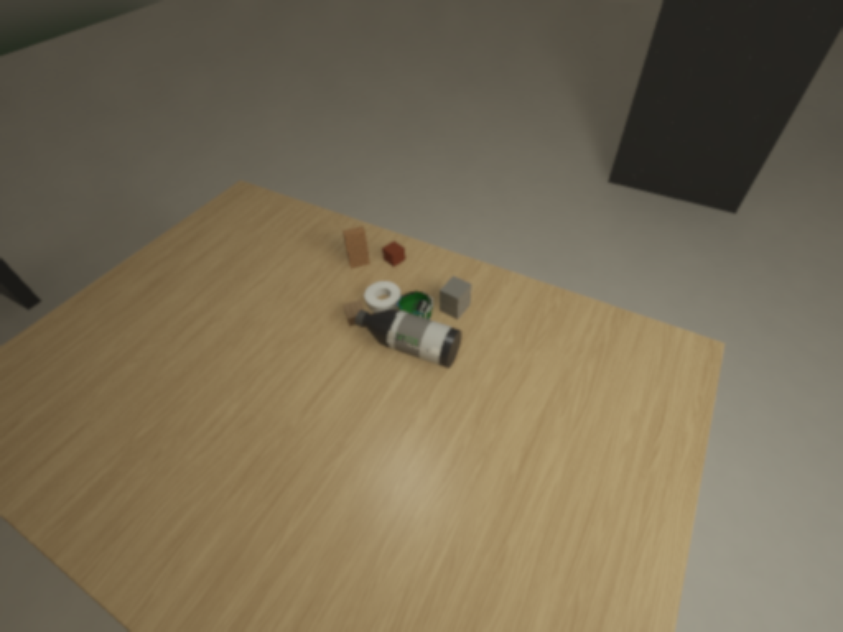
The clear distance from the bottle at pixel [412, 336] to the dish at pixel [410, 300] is 0.9 cm.
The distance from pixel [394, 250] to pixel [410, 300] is 12.1 cm.
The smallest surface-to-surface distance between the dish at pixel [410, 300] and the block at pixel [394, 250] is 10.3 cm.
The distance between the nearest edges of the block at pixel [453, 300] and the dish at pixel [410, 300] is 1.2 cm.
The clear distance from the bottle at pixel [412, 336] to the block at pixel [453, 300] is 5.5 cm.
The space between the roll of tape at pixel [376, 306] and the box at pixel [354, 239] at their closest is 7.7 cm.
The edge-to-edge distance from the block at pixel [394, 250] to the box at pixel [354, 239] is 2.9 cm.
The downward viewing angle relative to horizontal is 48°.
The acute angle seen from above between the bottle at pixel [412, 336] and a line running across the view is 24°.
